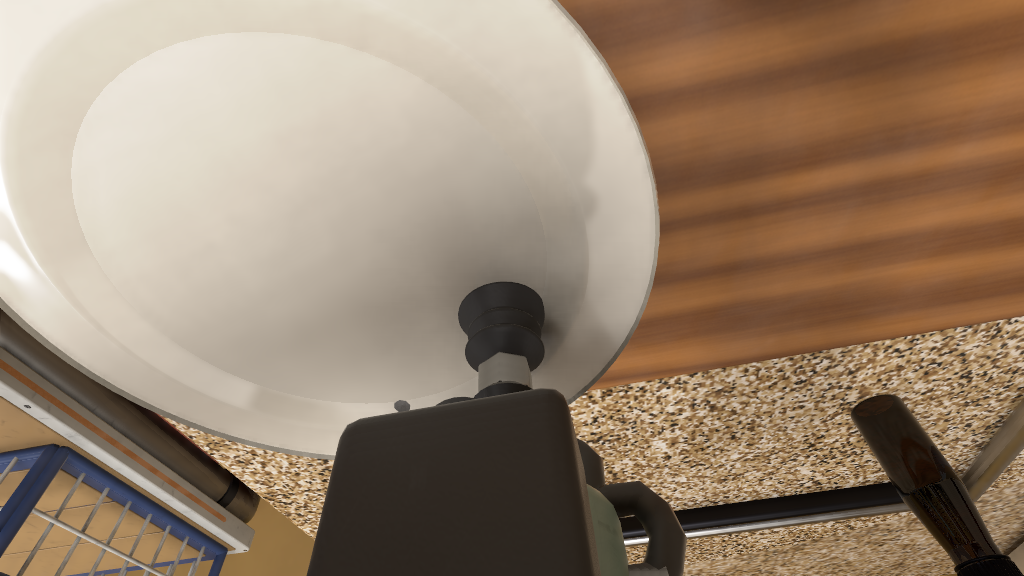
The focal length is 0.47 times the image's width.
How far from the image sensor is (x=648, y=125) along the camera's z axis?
0.985 ft

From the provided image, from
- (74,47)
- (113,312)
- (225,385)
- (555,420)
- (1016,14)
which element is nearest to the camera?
(555,420)

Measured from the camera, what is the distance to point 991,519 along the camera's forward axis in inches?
30.49

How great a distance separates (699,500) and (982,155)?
52.9 centimetres

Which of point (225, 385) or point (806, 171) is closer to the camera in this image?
point (225, 385)

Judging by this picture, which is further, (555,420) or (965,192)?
(965,192)

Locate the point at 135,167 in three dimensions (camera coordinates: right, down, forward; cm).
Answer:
(-7.9, -2.5, 10.6)

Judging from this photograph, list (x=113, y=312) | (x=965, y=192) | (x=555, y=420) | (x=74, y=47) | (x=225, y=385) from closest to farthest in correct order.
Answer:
(x=555, y=420), (x=74, y=47), (x=113, y=312), (x=225, y=385), (x=965, y=192)

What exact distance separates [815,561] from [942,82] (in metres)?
0.871

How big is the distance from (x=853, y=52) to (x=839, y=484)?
0.614m

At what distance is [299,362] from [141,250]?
0.160 feet

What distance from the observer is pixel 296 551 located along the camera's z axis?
1953mm

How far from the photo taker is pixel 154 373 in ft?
0.465

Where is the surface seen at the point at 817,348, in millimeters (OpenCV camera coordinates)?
(272, 54, 446)

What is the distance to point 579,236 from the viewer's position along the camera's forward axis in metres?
0.114

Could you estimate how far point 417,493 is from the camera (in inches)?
2.30

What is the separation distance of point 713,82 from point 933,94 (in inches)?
5.25

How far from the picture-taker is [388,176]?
0.354 ft

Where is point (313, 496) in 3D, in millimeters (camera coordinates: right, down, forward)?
(-253, 266, 639)

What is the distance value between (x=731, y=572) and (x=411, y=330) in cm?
98.7

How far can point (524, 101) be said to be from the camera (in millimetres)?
93

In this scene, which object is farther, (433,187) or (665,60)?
(665,60)

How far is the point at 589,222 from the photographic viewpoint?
4.35 inches
